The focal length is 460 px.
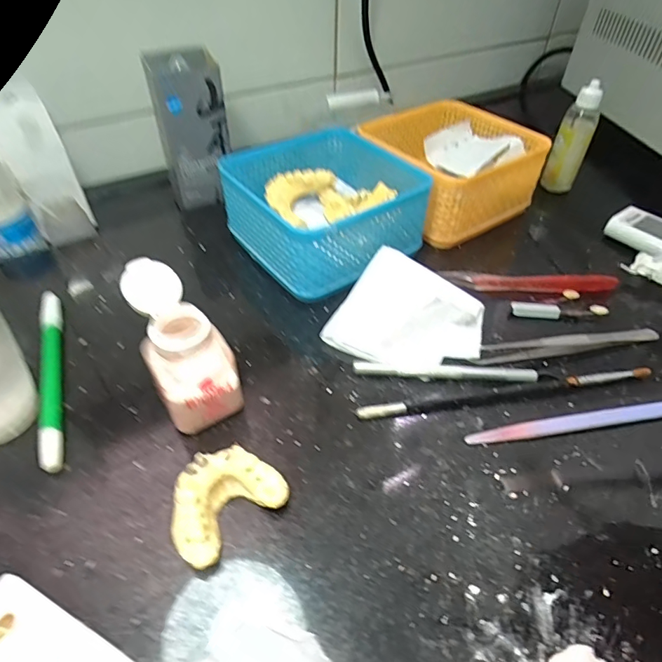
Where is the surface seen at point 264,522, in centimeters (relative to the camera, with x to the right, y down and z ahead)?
(-3.4, 9.6, 23.1)

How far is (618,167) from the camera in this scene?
1.877 ft

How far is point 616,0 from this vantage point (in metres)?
0.557

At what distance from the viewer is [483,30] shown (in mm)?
700

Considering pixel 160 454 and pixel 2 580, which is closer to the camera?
pixel 2 580

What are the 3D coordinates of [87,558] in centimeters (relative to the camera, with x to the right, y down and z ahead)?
(-11.6, 10.8, 21.7)

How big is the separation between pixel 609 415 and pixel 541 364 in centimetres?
5.1

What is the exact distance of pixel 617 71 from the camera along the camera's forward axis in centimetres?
58.6

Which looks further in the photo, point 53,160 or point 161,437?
point 53,160

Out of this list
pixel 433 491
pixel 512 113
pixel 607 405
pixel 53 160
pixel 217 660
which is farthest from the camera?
pixel 512 113

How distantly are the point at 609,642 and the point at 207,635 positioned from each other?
172mm

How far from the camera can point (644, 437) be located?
26.8 cm

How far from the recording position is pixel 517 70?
27.66 inches

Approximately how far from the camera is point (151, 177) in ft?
1.574

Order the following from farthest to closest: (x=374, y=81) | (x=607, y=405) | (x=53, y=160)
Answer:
(x=374, y=81), (x=53, y=160), (x=607, y=405)

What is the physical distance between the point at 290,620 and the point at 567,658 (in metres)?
0.118

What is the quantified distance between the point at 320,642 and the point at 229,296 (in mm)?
233

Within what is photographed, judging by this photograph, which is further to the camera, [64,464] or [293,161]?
[293,161]

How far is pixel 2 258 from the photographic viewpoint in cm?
38.1

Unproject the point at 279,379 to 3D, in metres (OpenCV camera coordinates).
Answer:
(-0.033, 0.031, 0.295)

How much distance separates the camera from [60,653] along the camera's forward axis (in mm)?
183

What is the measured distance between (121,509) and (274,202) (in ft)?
0.864

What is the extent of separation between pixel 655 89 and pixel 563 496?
1.891ft
